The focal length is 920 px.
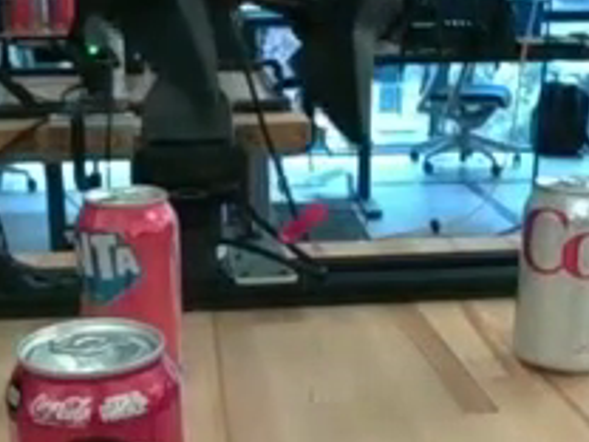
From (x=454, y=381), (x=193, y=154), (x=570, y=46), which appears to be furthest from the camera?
(x=570, y=46)

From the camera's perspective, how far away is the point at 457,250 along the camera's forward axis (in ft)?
2.714

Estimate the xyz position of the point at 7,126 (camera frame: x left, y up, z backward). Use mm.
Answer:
(689, 225, -2173)

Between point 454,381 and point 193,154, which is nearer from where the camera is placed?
point 454,381

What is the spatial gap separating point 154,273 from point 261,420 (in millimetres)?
127

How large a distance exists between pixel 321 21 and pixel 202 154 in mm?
298

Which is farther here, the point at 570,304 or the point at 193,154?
the point at 193,154

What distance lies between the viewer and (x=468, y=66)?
14.126 ft

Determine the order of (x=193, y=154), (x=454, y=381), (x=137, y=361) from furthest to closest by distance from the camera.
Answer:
(x=193, y=154), (x=454, y=381), (x=137, y=361)

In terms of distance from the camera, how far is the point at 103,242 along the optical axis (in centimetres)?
60.9

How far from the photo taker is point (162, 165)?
0.709 meters

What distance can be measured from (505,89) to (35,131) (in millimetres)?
2800

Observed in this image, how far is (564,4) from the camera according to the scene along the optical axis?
4.543m

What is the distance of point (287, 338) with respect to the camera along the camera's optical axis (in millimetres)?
696

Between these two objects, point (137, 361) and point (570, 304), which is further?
point (570, 304)

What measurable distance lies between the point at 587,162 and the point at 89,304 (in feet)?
13.603

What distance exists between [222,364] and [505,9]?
3.801 meters

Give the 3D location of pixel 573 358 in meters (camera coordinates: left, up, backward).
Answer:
(-0.187, -0.093, -0.621)

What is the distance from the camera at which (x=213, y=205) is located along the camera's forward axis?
28.95 inches

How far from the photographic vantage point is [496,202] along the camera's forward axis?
158.76 inches

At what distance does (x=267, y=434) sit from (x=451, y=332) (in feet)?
0.690

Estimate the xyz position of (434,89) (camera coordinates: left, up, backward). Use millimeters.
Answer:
(-650, 609, -4404)

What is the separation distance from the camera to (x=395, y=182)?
4406 mm
